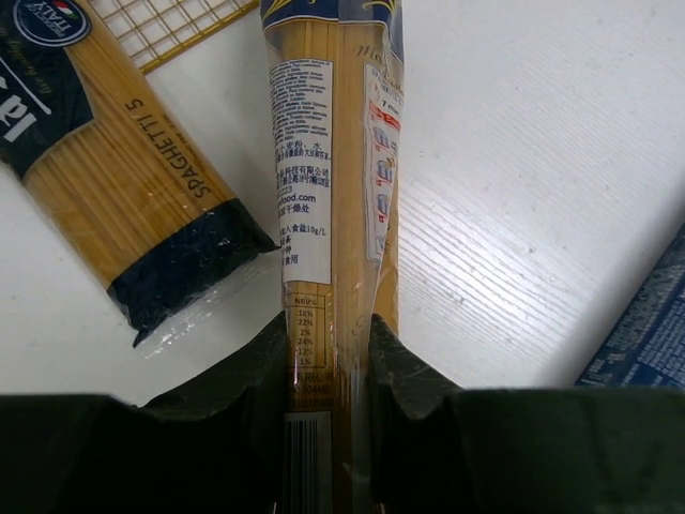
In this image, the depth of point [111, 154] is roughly 7.6 inches.
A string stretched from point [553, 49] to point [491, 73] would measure 1.7 inches.
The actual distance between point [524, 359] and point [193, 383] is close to 8.1 inches.
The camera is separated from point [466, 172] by 9.4 inches.
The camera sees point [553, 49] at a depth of 9.9 inches.
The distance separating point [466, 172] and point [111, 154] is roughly 7.2 inches.
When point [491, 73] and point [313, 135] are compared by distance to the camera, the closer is point [313, 135].
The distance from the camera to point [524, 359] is 9.2 inches.
